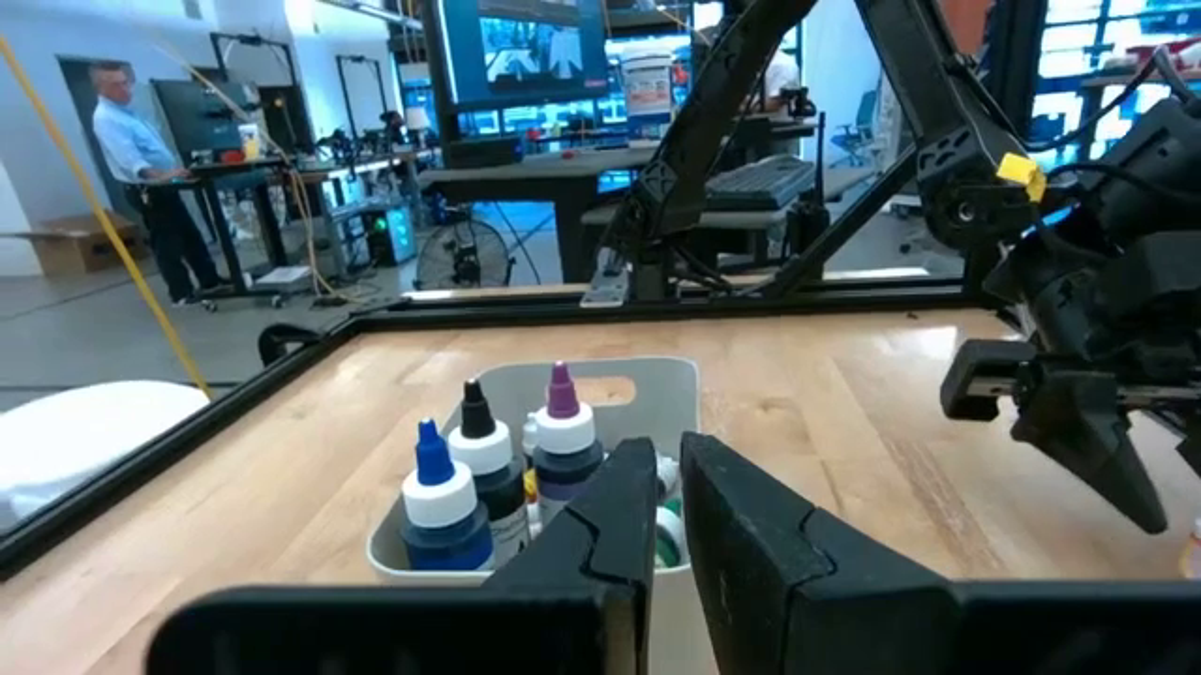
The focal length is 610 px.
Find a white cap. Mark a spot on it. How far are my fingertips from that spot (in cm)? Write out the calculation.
Where the fingertips would meet: pixel (661, 451), depth ≈ 11.0 cm
White cap: pixel (440, 505), depth ≈ 22.9 cm
Forward = object depth - fingertip depth = 22.9 - 11.0 = 11.9 cm
Right of the fingertips ≈ -7.2 cm
Down from the fingertips ≈ 4.2 cm
Straight-line distance = sqrt(forward^2 + right^2 + down^2) = sqrt(11.9^2 + (-7.2)^2 + 4.2^2) = 14.5 cm
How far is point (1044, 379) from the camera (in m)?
0.309
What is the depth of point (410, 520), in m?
0.236
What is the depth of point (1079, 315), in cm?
33.2
